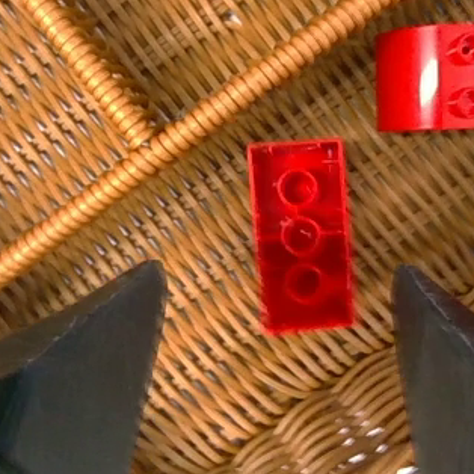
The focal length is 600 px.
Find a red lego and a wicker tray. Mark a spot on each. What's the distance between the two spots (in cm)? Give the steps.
Red lego: pixel (301, 215), depth ≈ 20.1 cm
Wicker tray: pixel (49, 33), depth ≈ 15.7 cm
Gap in the image plane ≈ 8.3 cm
Depth gap = 20.1 - 15.7 = 4.4 cm
Total distance = sqrt(gap in the image plane^2 + depth gap^2) = sqrt(8.3^2 + 4.4^2) = 9.4 cm
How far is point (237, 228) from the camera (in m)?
0.222
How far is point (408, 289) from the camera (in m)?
0.134
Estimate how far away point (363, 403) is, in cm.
21.2
